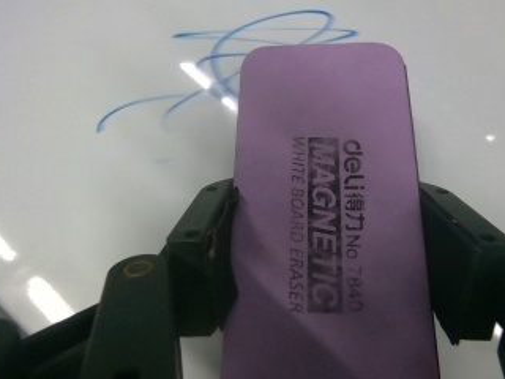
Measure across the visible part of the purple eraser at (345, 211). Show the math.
Actual span ≈ 4.3 cm
Opposite edges: (237, 211), (418, 211)
Apparent span = 418 − 237 = 181 px
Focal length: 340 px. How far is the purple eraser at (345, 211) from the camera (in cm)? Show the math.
Distance = focal length × actual span ÷ apparent span = 340 × 4.3 ÷ 181 = 8.1 cm
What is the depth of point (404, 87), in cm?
8.8
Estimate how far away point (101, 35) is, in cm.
13.6
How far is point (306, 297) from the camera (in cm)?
7.7
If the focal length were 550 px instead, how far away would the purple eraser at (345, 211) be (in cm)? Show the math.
Distance = focal length × actual span ÷ apparent span = 550 × 4.3 ÷ 181 = 13.1 cm
